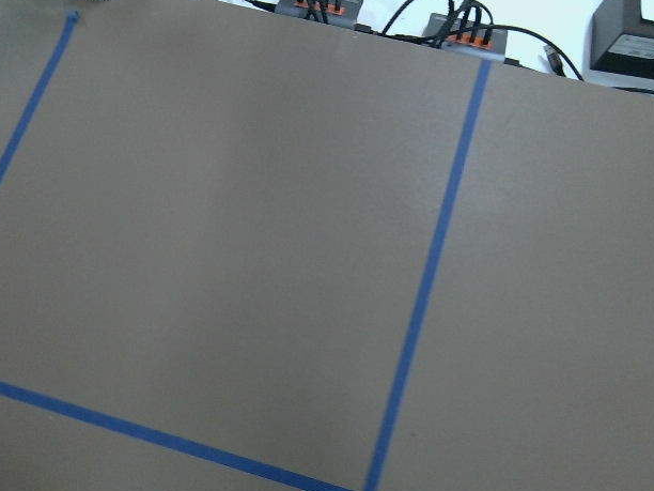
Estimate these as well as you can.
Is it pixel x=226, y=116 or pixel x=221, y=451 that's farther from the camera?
Farther: pixel x=226, y=116

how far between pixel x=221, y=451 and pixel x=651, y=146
45.2 cm or so.

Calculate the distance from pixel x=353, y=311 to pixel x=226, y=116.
Around 21.5 cm.

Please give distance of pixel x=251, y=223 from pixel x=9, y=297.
My estimate is 21.5 cm.

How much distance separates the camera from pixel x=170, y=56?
Roughly 47.2 cm.

